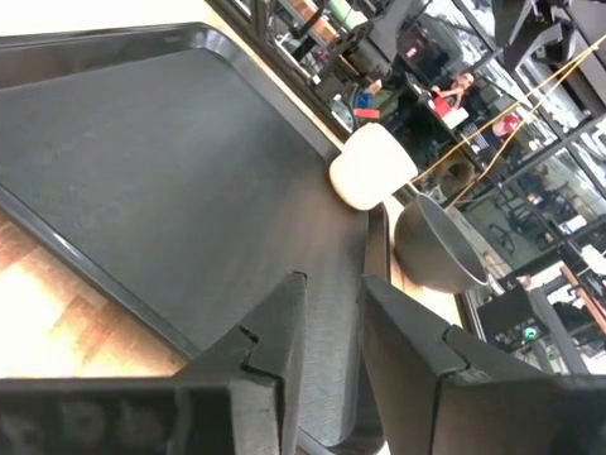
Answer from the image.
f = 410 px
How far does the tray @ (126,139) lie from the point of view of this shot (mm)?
303 mm.
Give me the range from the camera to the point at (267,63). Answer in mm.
698 mm.
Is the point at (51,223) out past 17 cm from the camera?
Yes.
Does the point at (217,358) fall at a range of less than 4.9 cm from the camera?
No.
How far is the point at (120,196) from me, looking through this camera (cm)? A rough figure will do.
27 cm.
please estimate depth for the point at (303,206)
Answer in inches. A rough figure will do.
18 in.
